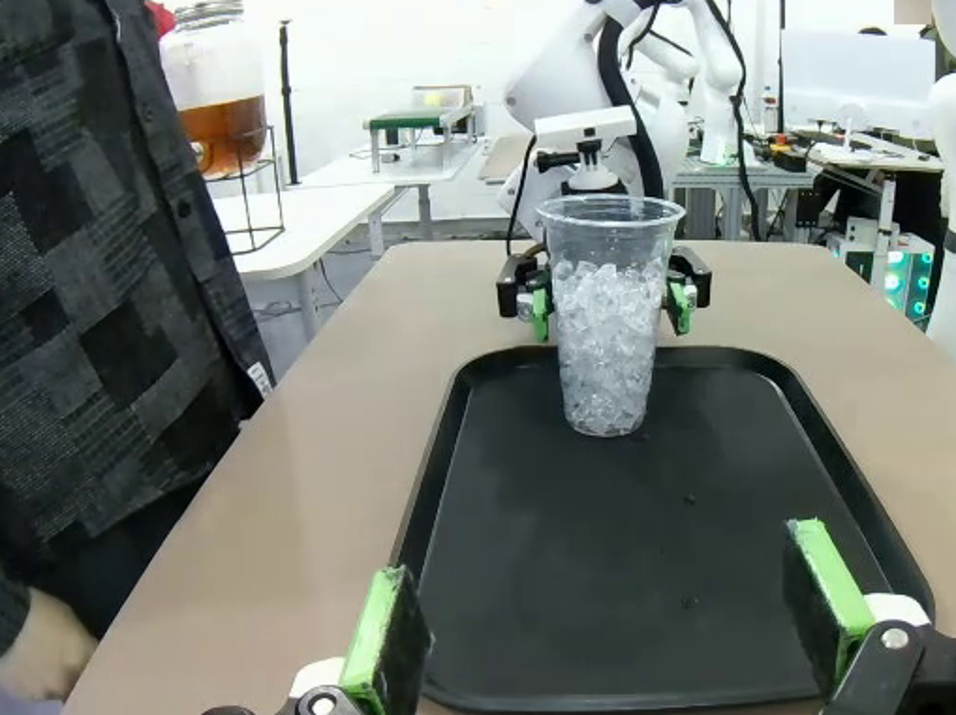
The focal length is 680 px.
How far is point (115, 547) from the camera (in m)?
0.386
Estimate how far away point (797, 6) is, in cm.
309.2
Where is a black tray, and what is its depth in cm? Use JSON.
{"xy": [601, 575], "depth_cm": 33.6}
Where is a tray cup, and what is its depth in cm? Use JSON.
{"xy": [609, 244], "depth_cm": 38.7}
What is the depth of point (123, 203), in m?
0.387
